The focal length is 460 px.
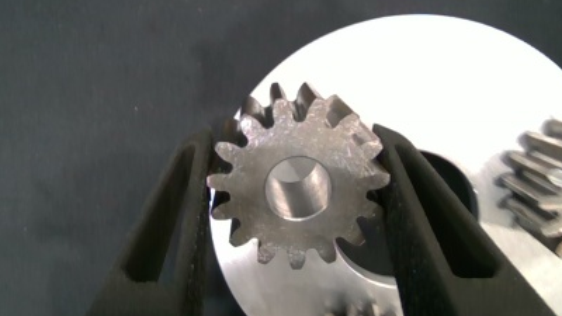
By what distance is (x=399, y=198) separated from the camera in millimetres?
98

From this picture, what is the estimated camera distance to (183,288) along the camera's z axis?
74 mm

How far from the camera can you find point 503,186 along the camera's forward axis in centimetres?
15.2

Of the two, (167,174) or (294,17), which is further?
(294,17)

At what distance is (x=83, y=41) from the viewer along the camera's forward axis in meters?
0.164

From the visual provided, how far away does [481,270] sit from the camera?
8.4 cm

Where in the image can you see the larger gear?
(298, 194)

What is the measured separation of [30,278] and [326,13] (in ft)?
0.529

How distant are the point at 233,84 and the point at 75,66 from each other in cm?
6.1

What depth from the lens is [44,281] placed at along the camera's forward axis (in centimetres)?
18.6

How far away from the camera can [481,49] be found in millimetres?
145

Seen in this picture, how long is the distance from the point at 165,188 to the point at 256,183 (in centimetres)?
2.0

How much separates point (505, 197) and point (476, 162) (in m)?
0.015

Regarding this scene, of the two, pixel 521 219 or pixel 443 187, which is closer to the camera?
pixel 443 187

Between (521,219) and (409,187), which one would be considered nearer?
(409,187)

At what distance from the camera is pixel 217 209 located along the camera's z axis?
4.08 inches

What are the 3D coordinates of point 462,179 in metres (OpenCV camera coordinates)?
(0.062, 0.007, 0.160)

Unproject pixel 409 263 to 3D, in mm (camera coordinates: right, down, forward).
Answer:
(25, 21, 93)
